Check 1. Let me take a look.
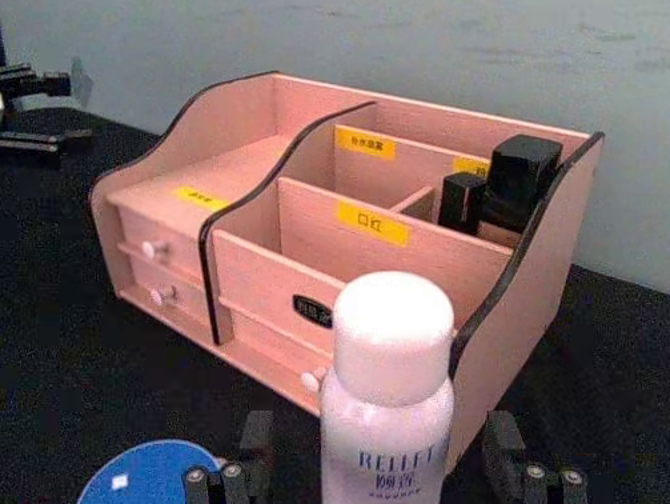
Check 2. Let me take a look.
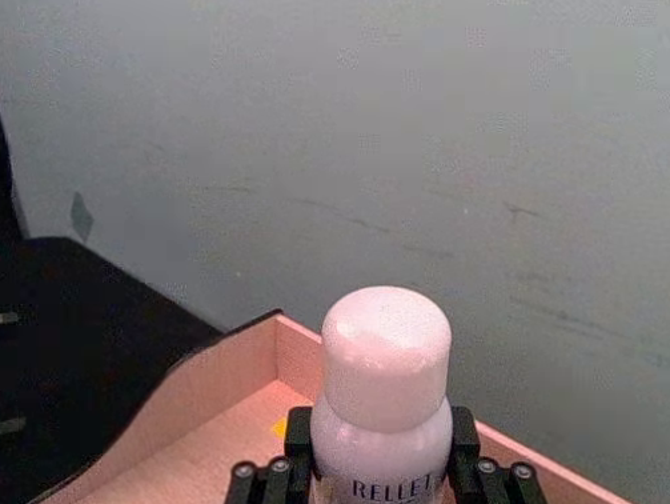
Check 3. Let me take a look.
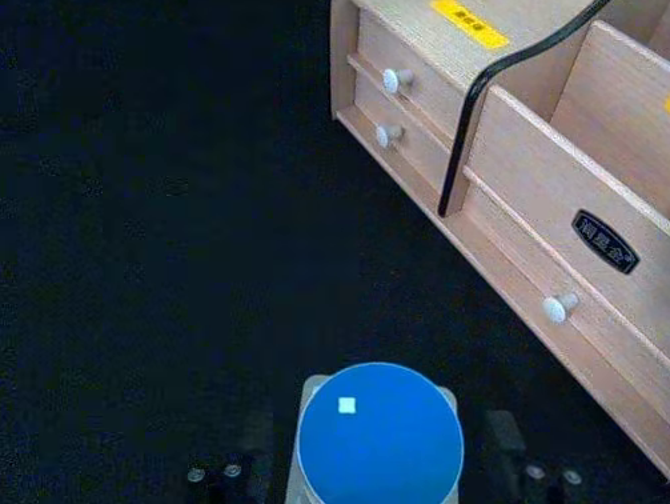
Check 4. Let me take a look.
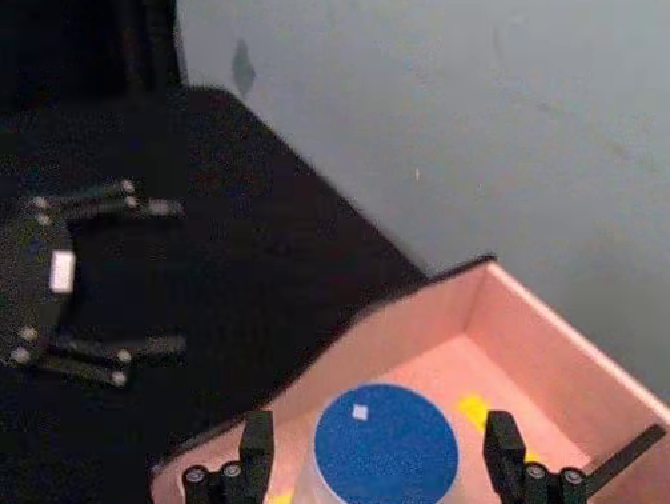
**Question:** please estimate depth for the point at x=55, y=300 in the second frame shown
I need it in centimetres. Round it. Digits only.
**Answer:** 63

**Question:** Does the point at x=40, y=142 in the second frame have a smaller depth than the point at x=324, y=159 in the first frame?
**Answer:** No.

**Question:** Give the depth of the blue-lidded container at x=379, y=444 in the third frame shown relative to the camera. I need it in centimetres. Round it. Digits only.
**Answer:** 17

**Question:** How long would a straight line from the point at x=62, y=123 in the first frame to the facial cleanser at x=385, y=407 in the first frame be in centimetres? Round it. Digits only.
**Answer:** 80

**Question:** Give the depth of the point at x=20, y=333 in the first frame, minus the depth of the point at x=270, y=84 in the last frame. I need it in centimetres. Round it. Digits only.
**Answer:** -26

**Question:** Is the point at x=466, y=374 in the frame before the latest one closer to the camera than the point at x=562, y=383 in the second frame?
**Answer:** Yes.

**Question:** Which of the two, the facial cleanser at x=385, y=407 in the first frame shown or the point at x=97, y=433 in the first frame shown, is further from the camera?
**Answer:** point at x=97, y=433 in the first frame shown

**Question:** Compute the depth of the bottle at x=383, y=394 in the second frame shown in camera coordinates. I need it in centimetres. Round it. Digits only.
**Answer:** 13

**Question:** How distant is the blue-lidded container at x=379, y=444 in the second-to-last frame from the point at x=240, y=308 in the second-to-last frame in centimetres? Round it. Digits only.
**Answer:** 12

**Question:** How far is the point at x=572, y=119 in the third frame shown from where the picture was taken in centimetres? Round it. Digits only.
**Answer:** 26

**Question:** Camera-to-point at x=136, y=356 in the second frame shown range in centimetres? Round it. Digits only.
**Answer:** 54

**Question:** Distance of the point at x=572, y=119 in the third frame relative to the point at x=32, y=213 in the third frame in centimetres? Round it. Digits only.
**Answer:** 29

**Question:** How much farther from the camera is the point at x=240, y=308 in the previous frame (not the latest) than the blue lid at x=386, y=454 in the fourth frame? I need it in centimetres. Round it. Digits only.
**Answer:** 8

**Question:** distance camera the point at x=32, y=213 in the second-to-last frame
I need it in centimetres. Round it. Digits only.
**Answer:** 29

